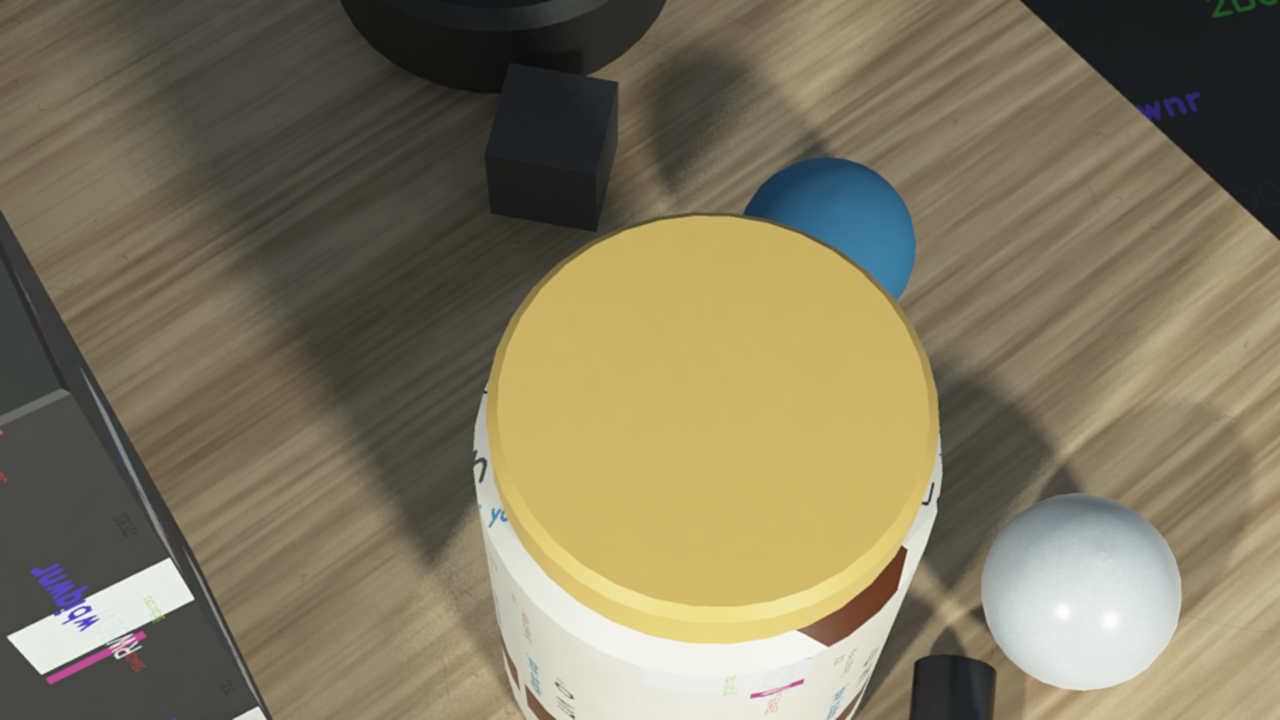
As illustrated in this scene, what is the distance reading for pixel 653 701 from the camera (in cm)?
33.3

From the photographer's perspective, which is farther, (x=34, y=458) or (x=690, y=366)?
(x=690, y=366)

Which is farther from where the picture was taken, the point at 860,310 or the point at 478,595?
the point at 478,595

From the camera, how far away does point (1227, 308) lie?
1.532 feet

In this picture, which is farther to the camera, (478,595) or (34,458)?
(478,595)

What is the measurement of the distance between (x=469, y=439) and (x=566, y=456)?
0.14 metres

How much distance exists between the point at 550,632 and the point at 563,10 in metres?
0.19

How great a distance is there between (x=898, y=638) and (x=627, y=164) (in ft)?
0.47

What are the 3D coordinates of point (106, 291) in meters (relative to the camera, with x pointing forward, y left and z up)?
(0.464, 0.133, 0.017)

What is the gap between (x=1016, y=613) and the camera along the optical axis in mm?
397

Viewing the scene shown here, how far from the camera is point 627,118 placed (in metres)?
0.49

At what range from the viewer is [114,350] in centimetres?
45.7

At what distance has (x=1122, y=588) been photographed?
38.9cm

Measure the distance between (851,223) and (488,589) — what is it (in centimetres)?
11.9

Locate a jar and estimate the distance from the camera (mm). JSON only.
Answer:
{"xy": [704, 475], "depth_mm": 310}

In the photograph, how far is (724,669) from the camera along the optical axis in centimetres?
31.5

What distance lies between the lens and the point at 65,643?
296 millimetres

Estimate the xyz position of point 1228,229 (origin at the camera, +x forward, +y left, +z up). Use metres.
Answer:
(0.477, -0.150, 0.033)
